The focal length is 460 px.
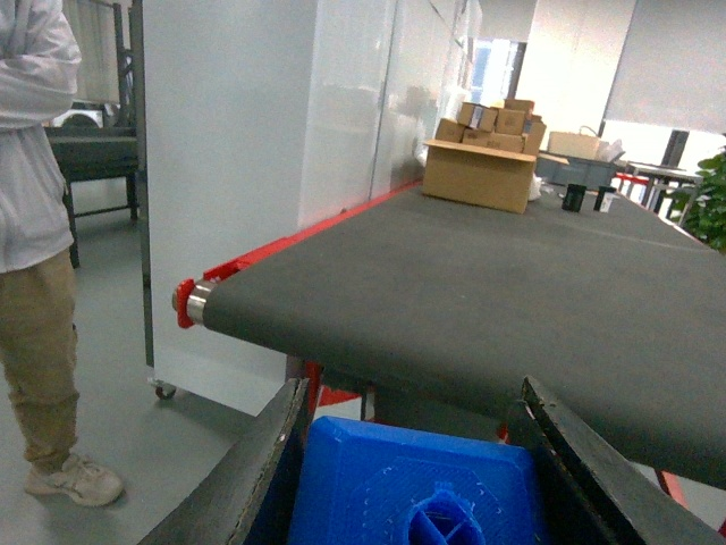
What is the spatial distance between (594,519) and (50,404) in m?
1.401

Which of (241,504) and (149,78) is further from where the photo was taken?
(149,78)

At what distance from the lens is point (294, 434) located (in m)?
0.082

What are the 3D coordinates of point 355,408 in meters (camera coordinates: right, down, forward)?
(-0.034, 0.301, 1.081)

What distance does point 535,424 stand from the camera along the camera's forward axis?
8.8 centimetres

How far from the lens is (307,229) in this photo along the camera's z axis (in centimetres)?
129.4

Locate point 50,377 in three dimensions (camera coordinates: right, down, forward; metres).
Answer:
(-0.790, 0.237, 1.122)

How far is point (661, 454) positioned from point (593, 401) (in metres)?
0.113

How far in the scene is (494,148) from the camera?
77.12 inches

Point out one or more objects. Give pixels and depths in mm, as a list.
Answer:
- person [34,251]: 988 mm

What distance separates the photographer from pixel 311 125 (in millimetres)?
1208

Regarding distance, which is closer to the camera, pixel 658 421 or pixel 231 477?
pixel 231 477

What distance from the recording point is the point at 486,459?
0.259 feet

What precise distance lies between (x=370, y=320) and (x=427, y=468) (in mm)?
725

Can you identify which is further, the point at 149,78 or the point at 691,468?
the point at 149,78

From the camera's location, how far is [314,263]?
103.0 centimetres

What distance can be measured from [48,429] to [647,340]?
143.9cm

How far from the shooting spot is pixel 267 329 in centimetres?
80.5
